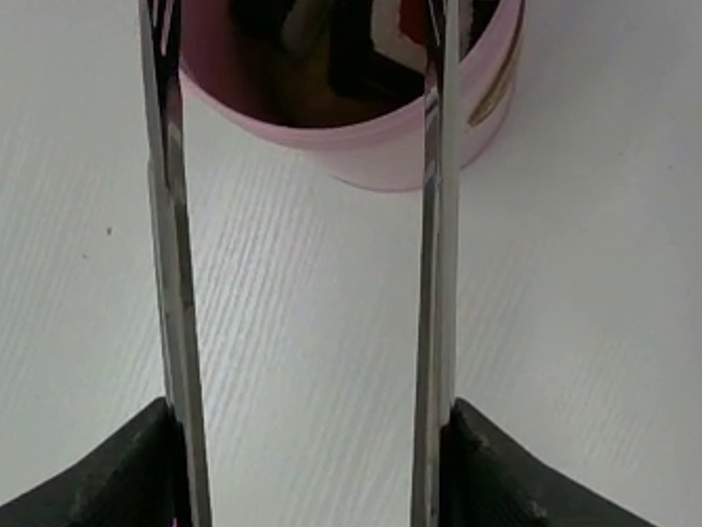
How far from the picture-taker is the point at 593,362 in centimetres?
35.4

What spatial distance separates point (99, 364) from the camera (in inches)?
15.60

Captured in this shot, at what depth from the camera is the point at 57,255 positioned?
0.400 m

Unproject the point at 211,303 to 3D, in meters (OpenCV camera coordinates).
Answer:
(-0.066, 0.019, 0.386)

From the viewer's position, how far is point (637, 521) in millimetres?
89

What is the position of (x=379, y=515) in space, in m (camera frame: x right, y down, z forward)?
(0.013, 0.115, 0.371)

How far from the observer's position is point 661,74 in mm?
350

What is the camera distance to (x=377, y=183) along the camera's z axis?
346mm

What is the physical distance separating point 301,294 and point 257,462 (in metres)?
0.082

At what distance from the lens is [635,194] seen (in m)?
0.352

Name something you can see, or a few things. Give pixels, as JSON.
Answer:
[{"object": "lunch box", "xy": [364, 158]}]

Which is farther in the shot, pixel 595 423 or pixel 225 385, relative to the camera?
pixel 225 385

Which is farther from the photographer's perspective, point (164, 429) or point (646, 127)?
point (646, 127)

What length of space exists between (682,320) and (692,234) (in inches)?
1.42

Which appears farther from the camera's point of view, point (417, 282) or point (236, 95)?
point (417, 282)

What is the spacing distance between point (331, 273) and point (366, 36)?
0.122 meters

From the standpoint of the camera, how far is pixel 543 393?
0.358 meters

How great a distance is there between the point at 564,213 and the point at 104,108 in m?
0.221
